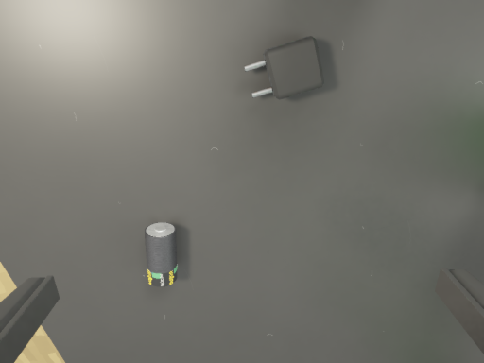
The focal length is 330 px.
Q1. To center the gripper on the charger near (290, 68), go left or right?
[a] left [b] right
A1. b

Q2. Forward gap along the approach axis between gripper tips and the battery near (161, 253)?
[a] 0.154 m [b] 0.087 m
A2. a

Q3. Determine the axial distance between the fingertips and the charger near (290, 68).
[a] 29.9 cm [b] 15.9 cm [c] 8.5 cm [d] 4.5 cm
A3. b

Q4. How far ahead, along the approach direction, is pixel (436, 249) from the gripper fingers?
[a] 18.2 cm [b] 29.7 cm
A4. a

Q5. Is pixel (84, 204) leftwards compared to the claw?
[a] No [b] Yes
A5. b

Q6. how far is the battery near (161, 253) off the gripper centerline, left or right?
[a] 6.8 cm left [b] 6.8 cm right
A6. a

